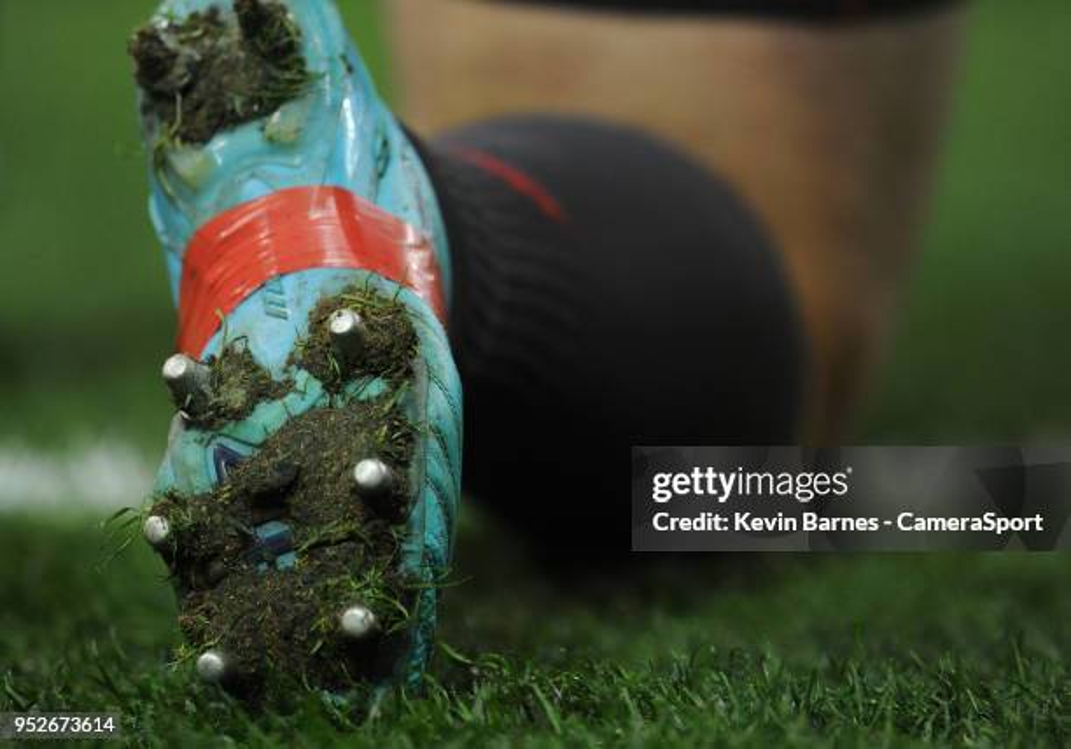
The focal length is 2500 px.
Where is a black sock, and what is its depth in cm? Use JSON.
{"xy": [604, 317], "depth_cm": 79.0}
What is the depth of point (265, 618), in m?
0.61
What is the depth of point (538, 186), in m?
0.80
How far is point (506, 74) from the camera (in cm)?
101.5
